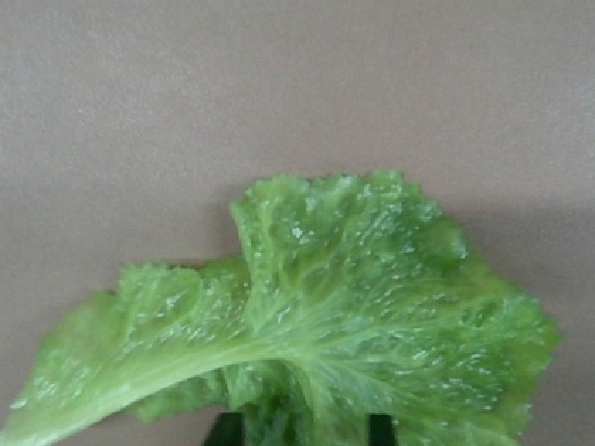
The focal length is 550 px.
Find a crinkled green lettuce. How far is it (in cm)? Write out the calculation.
Location: (356, 307)
Opposite edges: (117, 289), (523, 426)
Span in pixels = sqrt((523 - 117)^2 + (426 - 289)^2) = 428 px
True span: about 14.1 cm
Distance = focal length * true span / span in pixels = 550 * 14.1 / 428 = 18.1 cm
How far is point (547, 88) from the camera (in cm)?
18.0
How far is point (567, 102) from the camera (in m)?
0.181
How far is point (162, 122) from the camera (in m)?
0.177
